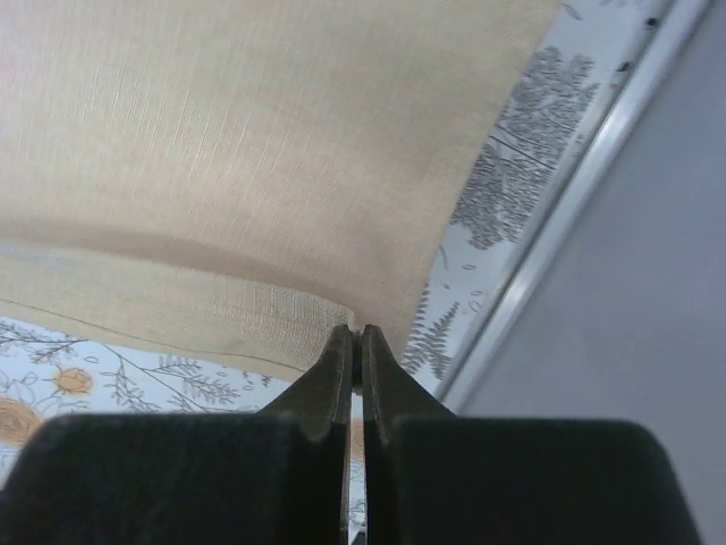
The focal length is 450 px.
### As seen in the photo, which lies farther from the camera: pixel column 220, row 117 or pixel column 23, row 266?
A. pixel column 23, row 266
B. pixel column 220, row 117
A.

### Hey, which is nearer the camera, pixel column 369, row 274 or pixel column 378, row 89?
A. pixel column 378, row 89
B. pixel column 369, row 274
A.

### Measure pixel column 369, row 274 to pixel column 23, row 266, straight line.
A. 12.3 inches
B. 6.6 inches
B.

